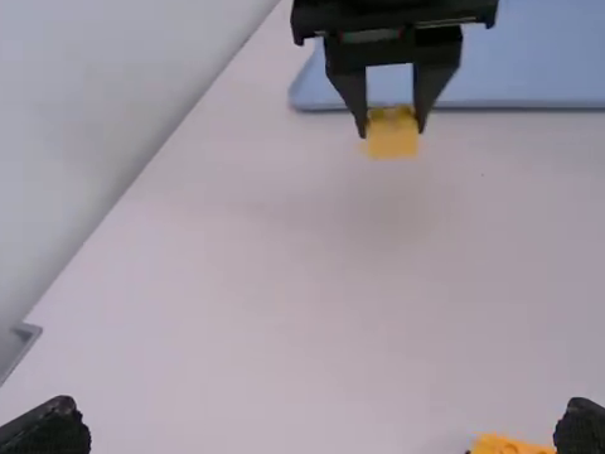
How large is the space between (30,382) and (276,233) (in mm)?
235

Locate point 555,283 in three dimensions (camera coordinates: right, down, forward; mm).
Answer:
(178, 40, 339)

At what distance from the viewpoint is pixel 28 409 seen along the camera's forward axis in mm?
377

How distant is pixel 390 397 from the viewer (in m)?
0.310

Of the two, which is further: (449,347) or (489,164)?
(489,164)

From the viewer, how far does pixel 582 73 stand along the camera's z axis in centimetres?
49.0

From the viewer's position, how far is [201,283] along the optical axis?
0.425m

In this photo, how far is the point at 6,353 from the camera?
1.413 ft

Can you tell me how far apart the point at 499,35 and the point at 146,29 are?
0.417m

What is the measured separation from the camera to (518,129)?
464 millimetres

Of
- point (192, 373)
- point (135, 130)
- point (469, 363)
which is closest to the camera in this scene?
point (469, 363)

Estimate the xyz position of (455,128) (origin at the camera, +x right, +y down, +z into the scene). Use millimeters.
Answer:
(152, -98, 488)

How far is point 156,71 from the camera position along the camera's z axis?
618 mm

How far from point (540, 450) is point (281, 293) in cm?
21.4

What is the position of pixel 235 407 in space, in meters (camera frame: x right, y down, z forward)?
(-0.046, 0.124, 0.333)

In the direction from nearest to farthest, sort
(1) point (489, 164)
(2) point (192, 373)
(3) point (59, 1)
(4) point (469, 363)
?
(4) point (469, 363) < (2) point (192, 373) < (1) point (489, 164) < (3) point (59, 1)

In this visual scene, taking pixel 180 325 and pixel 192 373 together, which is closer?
pixel 192 373

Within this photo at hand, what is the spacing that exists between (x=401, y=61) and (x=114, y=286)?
1.074ft

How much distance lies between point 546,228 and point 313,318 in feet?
0.633

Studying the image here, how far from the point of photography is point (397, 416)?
300mm

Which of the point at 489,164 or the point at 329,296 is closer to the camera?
the point at 329,296

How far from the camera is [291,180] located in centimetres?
49.5

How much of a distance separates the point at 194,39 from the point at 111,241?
12.83 inches
